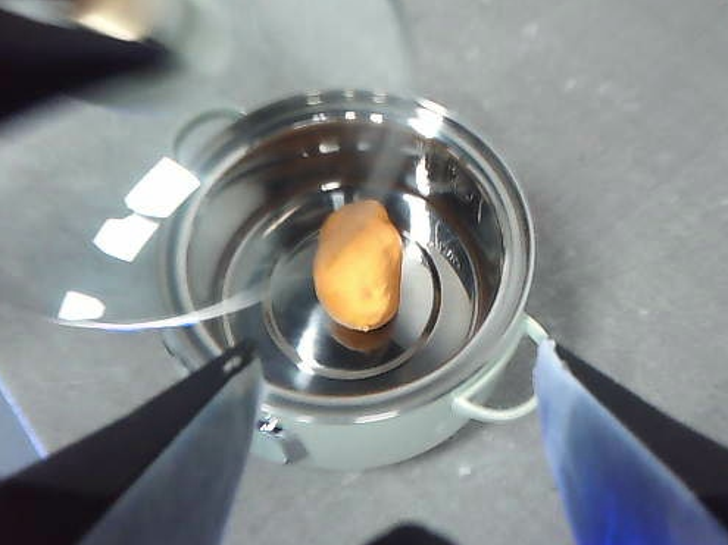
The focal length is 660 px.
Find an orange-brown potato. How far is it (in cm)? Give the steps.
Location: (359, 263)
Edges: (353, 327), (361, 201)
Size in the image = sqrt((361 - 353)**2 + (327 - 201)**2) = 126 px
Actual size ~ 8.8 cm
Depth = focal length * actual size / size in the image = 660 * 8.8 / 126 = 46.1 cm
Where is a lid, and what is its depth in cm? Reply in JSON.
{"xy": [271, 9], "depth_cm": 70.8}
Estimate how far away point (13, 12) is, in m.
0.212
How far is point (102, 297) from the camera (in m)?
0.540
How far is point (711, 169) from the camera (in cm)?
61.2
